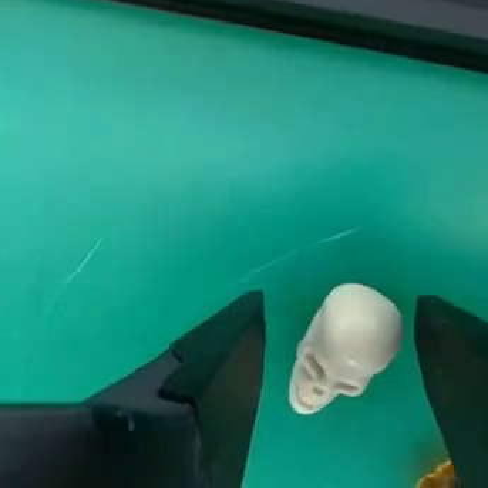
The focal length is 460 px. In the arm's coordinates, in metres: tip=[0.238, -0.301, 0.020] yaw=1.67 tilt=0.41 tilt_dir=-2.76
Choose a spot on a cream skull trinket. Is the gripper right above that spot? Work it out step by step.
Cream skull trinket: at (346, 349)
Where the gripper would land: (343, 313)
Error right in the picture ≈ 0.001 m
Error up in the picture ≈ -0.008 m
Picture right, in the arm's axes = (cos(yaw), sin(yaw)) = (cos(1.67), sin(1.67)) = (-0.099, 0.995)
Picture up, in the arm's axes = (-sin(yaw), cos(yaw)) = (-0.995, -0.099)
Move = error right × picture right + error up × picture up = 0.001 × (-0.099, 0.995) + (-0.008) × (-0.995, -0.099) = (0.008, 0.002) m
New position = tip + move = (0.238, -0.301) + (0.008, 0.002) = (0.246, -0.299) m
Length of the move = √(0.008² + 0.002²) = 0.008 m
Lined up (within 0.02 m)? 0.008 < 0.02, so yes
